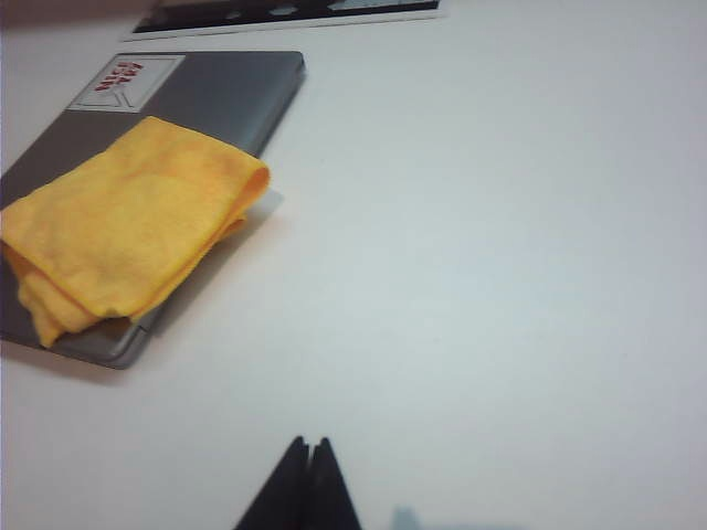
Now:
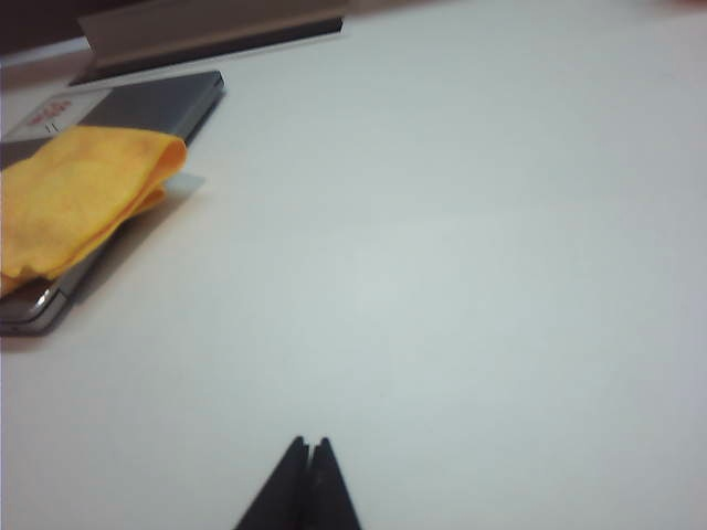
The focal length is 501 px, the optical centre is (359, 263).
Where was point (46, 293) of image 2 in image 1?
[129, 331]
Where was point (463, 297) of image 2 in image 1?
[564, 426]
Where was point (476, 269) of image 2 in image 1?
[581, 392]
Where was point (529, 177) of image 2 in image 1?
[650, 273]
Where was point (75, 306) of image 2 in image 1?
[154, 338]
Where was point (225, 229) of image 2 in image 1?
[306, 271]
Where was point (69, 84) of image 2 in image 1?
[135, 29]
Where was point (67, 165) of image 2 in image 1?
[146, 177]
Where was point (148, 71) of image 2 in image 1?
[220, 25]
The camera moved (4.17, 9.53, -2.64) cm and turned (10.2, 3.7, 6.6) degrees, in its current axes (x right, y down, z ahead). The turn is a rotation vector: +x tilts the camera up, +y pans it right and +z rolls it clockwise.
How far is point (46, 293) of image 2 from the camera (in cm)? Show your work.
In image 1: (129, 331)
Lens distortion: small
Corrected for the turn = (129, 331) rotated by (-10.2, -3.7, -6.6) degrees = (92, 460)
Parallax in y = 460 − 293 = 167 px
Pixels from centre = 460 − 263 = 197 px
Depth = (focal length × move down − pixels from centre × move ahead) ÷ parallax = (501 × 9.53 − 197 × (-2.64)) ÷ 167 = (4774.53 − (-520.08)) ÷ 167 = 5294.61 ÷ 167 = 31.7 cm
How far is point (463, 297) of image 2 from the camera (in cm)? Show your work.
In image 1: (564, 426)
Lens distortion: small
Corrected for the turn = (564, 426) rotated by (-10.2, -3.7, -6.6) degrees = (564, 501)
Parallax in y = 501 − 297 = 204 px
Pixels from centre = 501 − 263 = 238 px
Depth = (focal length × move down − pixels from centre × move ahead) ÷ parallax = (501 × 9.53 − 238 × (-2.64)) ÷ 204 = (4774.53 − (-628.32)) ÷ 204 = 5402.85 ÷ 204 = 26.5 cm
